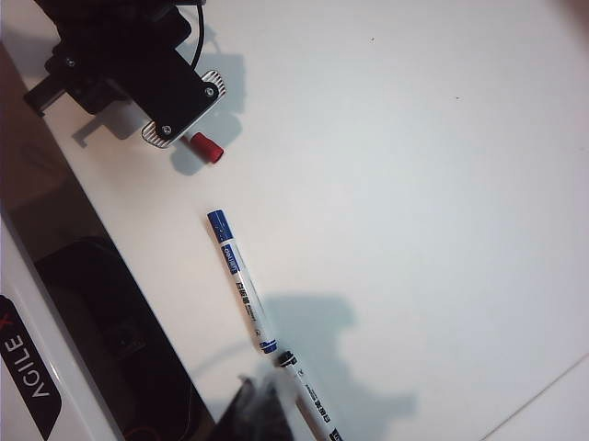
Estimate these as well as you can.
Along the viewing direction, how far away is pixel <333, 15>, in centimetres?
Its depth is about 48.0 centimetres.
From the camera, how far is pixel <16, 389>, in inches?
The depth is 14.4 inches.
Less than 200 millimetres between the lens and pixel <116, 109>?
no
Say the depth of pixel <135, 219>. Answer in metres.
0.405 metres or so.
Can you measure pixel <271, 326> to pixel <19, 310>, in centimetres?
roughly 22.8 centimetres
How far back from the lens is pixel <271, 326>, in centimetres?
40.4 centimetres.
